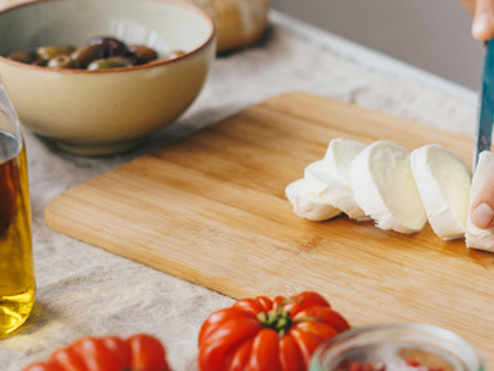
From the viewpoint of this photo, the bowl with olives at 101,68 is 939 millimeters away.
Seen from the camera, the knife lies at a depth of 911 millimeters.
From the red tomato at 92,367 to the knife at 491,85 it is 349 millimeters.
